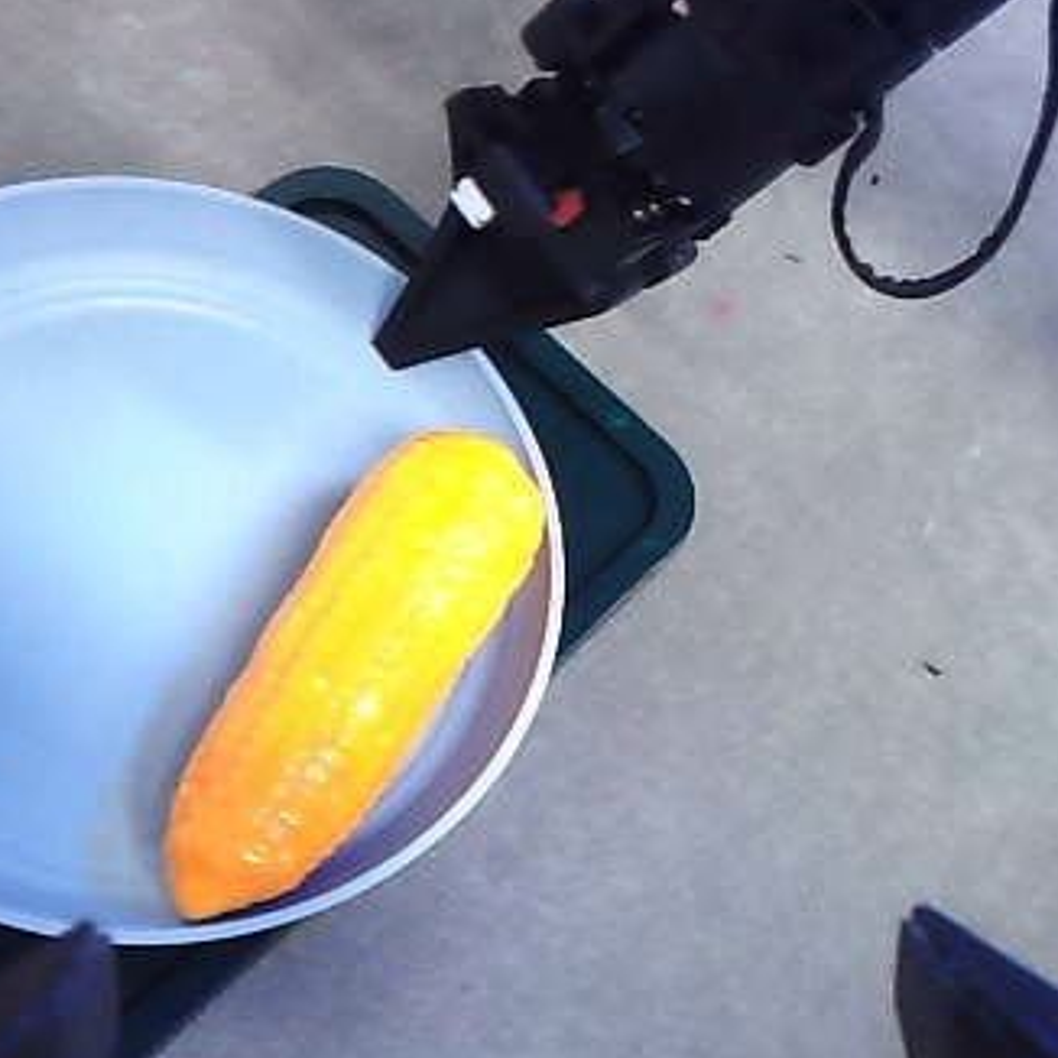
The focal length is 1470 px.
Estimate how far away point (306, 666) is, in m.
0.34
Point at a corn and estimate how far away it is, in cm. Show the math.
Position in the image: (426, 553)
Edge pixels: (190, 915), (499, 442)
Apparent span = √((499 − 190)² + (915 − 442)²) = 565 px
Actual span ≈ 13.6 cm
Depth = focal length × actual span ÷ apparent span = 1470 × 13.6 ÷ 565 = 35.4 cm
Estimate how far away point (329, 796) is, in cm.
32.7
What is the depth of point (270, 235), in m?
0.40
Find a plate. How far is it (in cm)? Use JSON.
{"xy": [27, 462], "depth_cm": 38.4}
